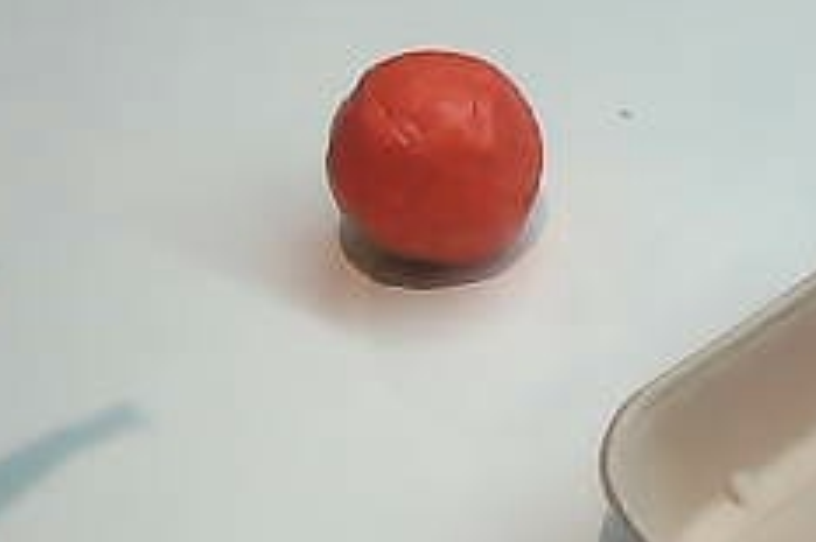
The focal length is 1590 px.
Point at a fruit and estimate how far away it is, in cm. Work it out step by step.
Location: (432, 145)
Edge pixels: (414, 261), (456, 52)
Apparent size = √((456 − 414)² + (261 − 52)²) = 213 px
Physical size ≈ 7.2 cm
Distance from the camera = focal length × physical size ÷ apparent size = 1590 × 7.2 ÷ 213 = 53.7 cm
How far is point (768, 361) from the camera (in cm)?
47.8
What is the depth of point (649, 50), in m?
0.657
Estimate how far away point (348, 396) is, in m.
0.534
